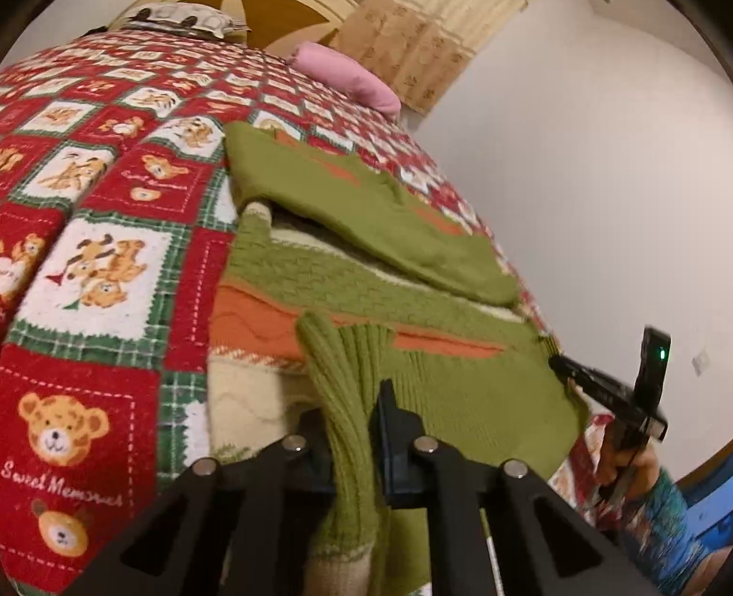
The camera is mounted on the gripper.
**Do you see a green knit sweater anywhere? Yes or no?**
Yes

